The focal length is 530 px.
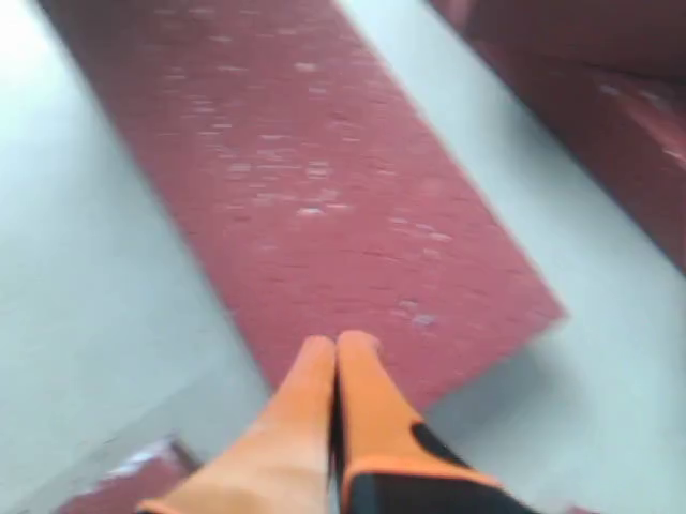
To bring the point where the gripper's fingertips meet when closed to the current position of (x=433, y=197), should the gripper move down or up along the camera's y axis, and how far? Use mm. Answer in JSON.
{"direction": "up", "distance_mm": 46}

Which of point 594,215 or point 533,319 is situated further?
point 594,215

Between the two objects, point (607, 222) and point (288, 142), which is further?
point (607, 222)

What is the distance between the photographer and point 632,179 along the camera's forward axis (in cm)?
25.1

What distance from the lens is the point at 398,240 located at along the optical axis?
0.204 m

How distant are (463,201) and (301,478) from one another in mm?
160

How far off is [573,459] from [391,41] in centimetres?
22.7

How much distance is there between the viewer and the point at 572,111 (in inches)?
10.15

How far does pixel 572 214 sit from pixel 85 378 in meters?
0.240

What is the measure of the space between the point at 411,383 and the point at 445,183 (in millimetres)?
79

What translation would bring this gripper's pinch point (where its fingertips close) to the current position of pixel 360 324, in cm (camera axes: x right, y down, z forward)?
(0.8, 0.2, 7.5)

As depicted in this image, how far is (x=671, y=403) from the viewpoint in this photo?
0.793ft

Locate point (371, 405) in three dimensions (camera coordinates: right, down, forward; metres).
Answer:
(0.005, 0.028, 0.086)

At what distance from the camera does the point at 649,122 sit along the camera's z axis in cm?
23.3

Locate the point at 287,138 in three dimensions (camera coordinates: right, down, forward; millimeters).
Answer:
(-21, -38, 212)

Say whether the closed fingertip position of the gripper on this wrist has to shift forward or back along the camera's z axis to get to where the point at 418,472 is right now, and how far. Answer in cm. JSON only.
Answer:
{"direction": "back", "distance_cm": 5.2}

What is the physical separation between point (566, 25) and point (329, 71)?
0.323ft

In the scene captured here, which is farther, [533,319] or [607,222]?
[607,222]

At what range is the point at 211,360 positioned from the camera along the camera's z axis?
23.2 centimetres

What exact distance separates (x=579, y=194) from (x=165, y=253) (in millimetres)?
207

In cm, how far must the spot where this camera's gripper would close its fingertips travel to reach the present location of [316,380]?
2.7

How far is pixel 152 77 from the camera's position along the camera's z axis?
216 millimetres

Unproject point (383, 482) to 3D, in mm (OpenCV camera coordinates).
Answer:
(5, 31, 65)

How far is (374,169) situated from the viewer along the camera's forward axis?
211 mm

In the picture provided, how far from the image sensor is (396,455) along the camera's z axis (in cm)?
7.3
